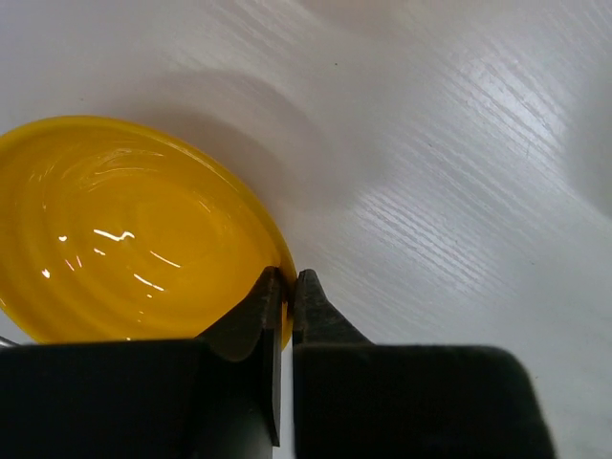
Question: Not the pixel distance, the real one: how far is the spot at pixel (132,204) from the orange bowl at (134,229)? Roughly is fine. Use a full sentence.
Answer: Measured in 3D, the distance from the spot at pixel (132,204) to the orange bowl at (134,229) is 13 millimeters.

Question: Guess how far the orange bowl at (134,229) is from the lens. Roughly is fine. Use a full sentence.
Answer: The camera is separated from the orange bowl at (134,229) by 162 millimeters.

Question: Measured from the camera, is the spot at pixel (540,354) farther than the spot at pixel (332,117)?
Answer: yes

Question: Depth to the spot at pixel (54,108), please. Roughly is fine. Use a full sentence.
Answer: The spot at pixel (54,108) has a depth from the camera of 157 millimeters.

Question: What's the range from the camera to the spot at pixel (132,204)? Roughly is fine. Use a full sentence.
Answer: The photo places the spot at pixel (132,204) at a depth of 156 millimeters.

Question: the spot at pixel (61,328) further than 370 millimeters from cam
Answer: no

